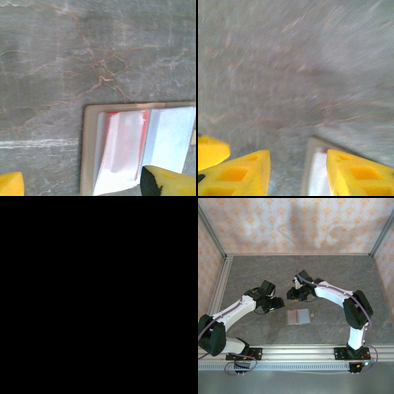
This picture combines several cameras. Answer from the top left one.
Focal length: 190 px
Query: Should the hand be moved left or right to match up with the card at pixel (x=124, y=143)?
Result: right
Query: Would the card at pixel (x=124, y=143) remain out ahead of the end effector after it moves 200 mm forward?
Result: No.
